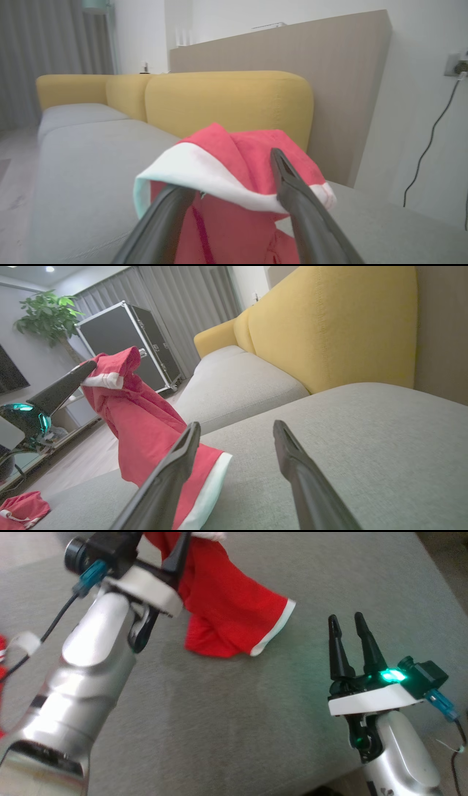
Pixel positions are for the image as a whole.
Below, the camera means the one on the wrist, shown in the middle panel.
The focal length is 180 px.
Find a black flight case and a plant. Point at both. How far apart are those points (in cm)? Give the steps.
Black flight case: pixel (124, 339), depth: about 225.7 cm
Plant: pixel (51, 310), depth: about 231.3 cm
Offset in the image plane: about 119.9 cm
Depth offset = 231.3 - 225.7 = 5.6 cm
Distance = sqrt(offset in the image plane^2 + depth offset^2) = sqrt(119.9^2 + 5.6^2) = 120.0 cm
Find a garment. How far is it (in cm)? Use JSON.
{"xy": [142, 427], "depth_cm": 21.2}
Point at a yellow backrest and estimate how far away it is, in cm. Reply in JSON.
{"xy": [329, 328], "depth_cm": 46.9}
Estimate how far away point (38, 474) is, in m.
1.768
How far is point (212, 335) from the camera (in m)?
2.559
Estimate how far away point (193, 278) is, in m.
2.994
